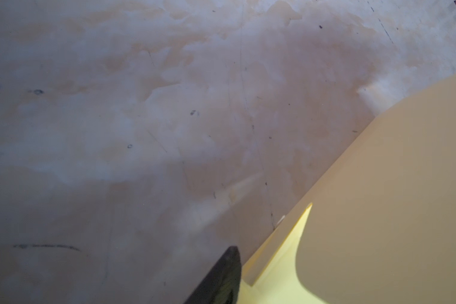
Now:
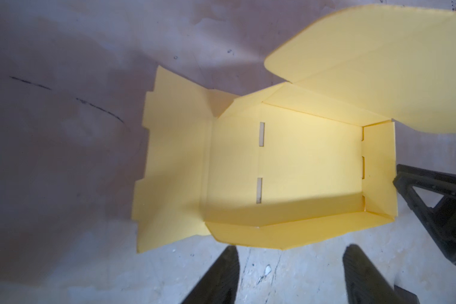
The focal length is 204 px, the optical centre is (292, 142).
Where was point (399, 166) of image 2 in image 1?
moved
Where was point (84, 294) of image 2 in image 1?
out of view
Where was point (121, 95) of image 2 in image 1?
[71, 217]
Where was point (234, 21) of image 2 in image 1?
[191, 78]
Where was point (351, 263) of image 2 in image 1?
on the gripper
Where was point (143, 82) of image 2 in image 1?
[95, 191]
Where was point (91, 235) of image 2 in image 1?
out of view
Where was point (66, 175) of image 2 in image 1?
out of view
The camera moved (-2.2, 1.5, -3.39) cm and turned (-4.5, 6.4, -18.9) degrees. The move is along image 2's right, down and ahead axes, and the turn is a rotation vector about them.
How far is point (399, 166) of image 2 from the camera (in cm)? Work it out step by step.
Same point in image 1: it moved, so can't triangulate
Depth ~ 22.9 cm
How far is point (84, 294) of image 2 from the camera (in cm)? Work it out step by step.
Same point in image 1: out of view, so can't triangulate
Depth ~ 10.8 cm
